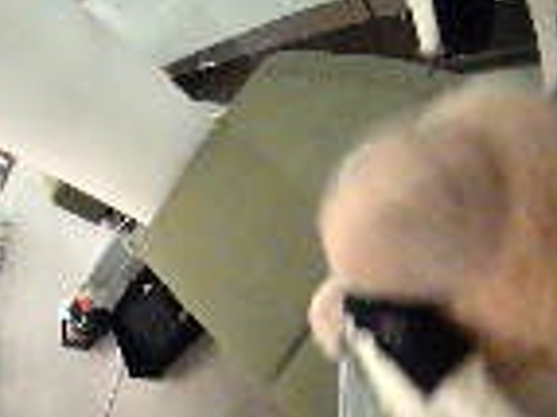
Query: Between the surface at 204,391 and the surface at 122,282, how much farther out is the latter?
Result: about 28.6 cm
